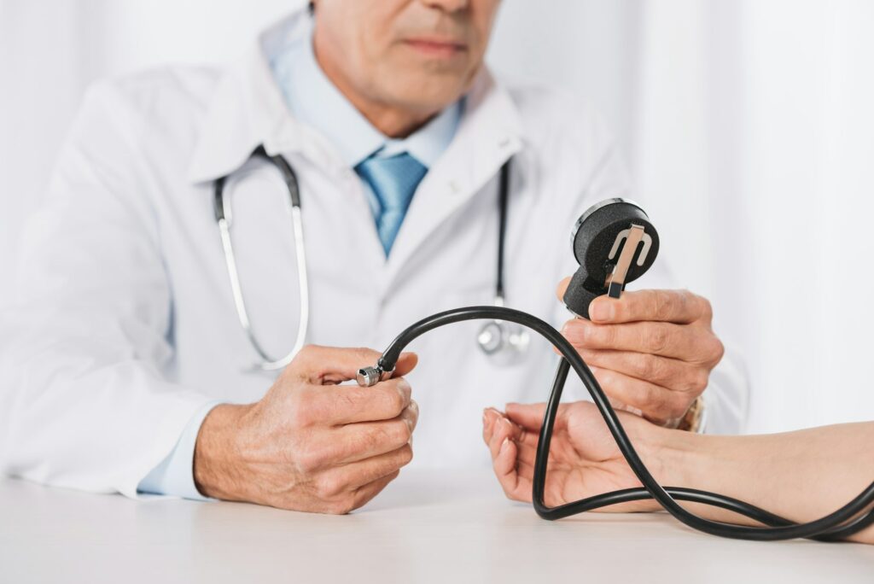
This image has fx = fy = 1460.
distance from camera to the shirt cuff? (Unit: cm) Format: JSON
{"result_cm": 86.4}
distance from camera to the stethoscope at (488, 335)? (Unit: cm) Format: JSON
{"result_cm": 112.8}
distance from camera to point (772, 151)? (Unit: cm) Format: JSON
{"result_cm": 153.9}
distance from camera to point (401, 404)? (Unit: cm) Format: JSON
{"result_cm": 80.1}
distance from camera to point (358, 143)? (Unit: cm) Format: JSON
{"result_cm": 118.1}
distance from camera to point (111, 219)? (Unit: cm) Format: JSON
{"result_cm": 109.9}
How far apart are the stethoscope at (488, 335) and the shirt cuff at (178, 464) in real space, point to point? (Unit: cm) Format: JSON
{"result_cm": 33.4}
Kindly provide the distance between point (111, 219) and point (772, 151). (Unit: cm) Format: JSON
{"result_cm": 75.1}
